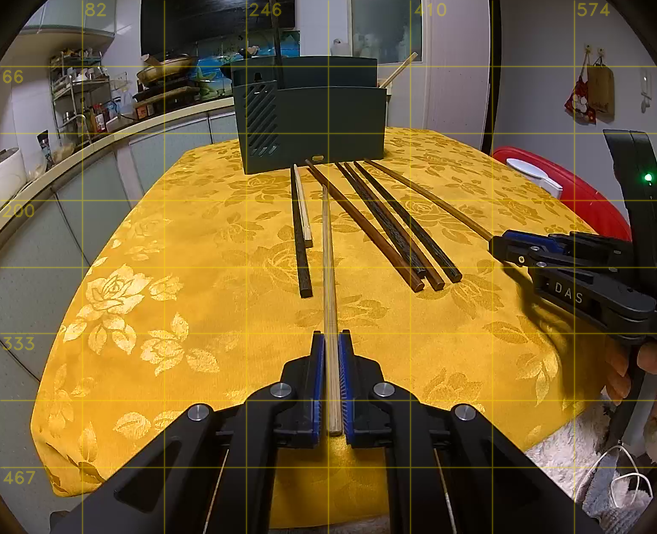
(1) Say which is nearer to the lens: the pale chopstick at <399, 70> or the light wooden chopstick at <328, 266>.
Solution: the light wooden chopstick
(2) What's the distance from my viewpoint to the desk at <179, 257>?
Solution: approximately 7.6 inches
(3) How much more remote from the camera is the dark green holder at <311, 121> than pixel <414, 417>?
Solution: approximately 9.9 inches
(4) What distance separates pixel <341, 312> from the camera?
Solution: approximately 5.8 inches
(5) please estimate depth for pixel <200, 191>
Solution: approximately 11.9 inches
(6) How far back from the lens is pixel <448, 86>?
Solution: approximately 27.7 inches
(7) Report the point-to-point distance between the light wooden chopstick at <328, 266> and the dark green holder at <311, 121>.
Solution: approximately 9.4 inches
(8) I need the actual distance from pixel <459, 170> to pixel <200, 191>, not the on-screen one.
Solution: approximately 14.9 inches
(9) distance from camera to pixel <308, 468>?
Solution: approximately 3.2 inches
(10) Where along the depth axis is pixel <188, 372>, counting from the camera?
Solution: approximately 4.5 inches
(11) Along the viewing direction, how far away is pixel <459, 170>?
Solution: approximately 13.9 inches
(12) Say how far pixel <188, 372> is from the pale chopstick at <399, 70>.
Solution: approximately 16.1 inches
